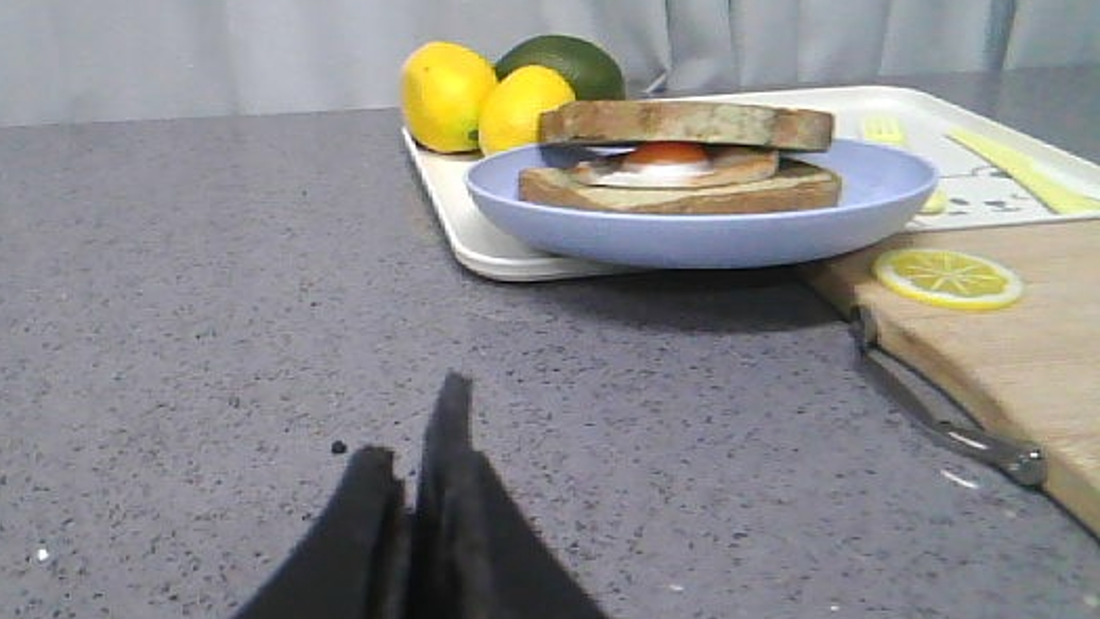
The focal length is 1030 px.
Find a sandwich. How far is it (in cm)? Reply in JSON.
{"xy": [687, 156], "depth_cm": 50.1}
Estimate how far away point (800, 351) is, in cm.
43.1
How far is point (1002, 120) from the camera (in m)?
0.738
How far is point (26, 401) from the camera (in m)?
0.409
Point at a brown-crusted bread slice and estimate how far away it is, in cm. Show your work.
Location: (802, 187)
Edges: (519, 195), (840, 184)
Span in the image = √((840 - 519)² + (195 - 184)²) = 321 px
Physical span ≈ 15.7 cm
Distance from the camera = focal length · physical span / span in the image = 1030 · 15.7 / 321 = 50.4 cm
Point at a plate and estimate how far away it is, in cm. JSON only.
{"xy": [756, 242], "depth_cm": 42.2}
